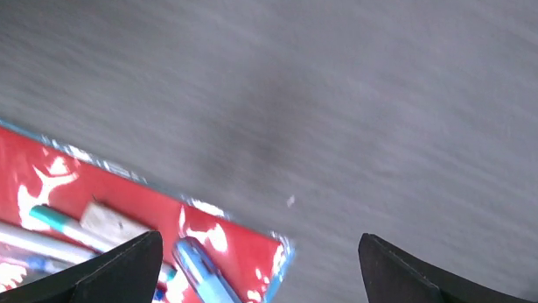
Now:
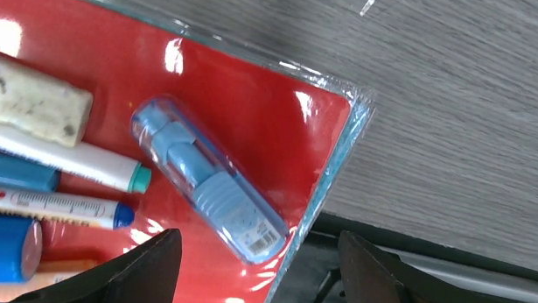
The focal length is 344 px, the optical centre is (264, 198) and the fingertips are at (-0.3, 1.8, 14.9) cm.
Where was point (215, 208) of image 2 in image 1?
[208, 296]
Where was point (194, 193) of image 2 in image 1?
[199, 287]
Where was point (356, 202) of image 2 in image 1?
out of view
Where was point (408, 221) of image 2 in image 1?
out of view
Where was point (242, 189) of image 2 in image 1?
[224, 287]
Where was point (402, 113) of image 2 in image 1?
[315, 252]
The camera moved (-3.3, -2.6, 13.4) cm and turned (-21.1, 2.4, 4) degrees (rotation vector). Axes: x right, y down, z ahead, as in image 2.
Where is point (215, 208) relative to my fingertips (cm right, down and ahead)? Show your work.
Match in image 1: (208, 296)
Lens distortion: small
With the camera's turn undone = (208, 296) rotated by (21.1, -2.4, -4) degrees = (198, 171)
Disparity in y = 171 - 208 = -37 px
Pixels from centre = 171 - 198 = -27 px
Depth = (focal length * move down - pixels from centre * move ahead) / disparity = (344 * (-2.6) - (-27) * 13.4) / (-37) = (-894.4 - (-361.8)) / (-37) = -532.6 / (-37) = 14.4 cm
Right of the camera = (x - centre x) * depth / focal length = (215 - 264) * 14.4 / 344 = -2.1 cm
Down from the camera = (y - centre y) * depth / focal length = (208 - 198) * 14.4 / 344 = 0.4 cm
Offset = (right, down, depth) - fingertips = (-2.1, 0.4, 14.4) - (-0.3, 1.8, 14.9) = (-1.8, -1.4, -0.5) cm
If I closed now, would that point be between the fingertips? maybe
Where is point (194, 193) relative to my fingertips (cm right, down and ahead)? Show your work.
Match in image 1: (199, 287)
Lens distortion: small
With the camera's turn undone = (199, 287) rotated by (21.1, -2.4, -4) degrees = (188, 163)
Disparity in y = 163 - 193 = -30 px
Pixels from centre = 163 - 198 = -35 px
Depth = (focal length * move down - pixels from centre * move ahead) / disparity = (344 * (-2.6) - (-35) * 13.4) / (-30) = (-894.4 - (-469)) / (-30) = -425.4 / (-30) = 14.2 cm
Right of the camera = (x - centre x) * depth / focal length = (194 - 264) * 14.2 / 344 = -2.9 cm
Down from the camera = (y - centre y) * depth / focal length = (193 - 198) * 14.2 / 344 = -0.2 cm
Offset = (right, down, depth) - fingertips = (-2.9, -0.2, 14.2) - (-0.3, 1.8, 14.9) = (-2.6, -2.0, -0.7) cm
If I closed now, would that point be between the fingertips? no
